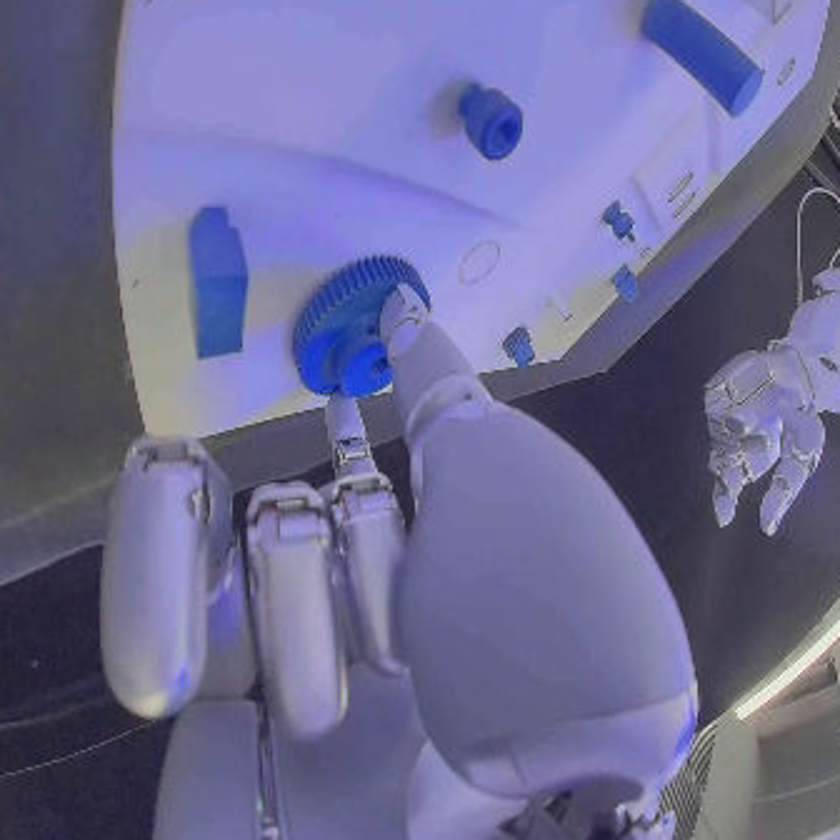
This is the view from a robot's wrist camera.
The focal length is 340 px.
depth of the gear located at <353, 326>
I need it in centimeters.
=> Approx. 11.9 cm
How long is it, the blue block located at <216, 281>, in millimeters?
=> Approx. 32 mm
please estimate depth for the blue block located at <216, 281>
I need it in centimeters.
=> Approx. 5.9 cm
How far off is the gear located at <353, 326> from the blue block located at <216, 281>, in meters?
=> Approx. 0.062 m
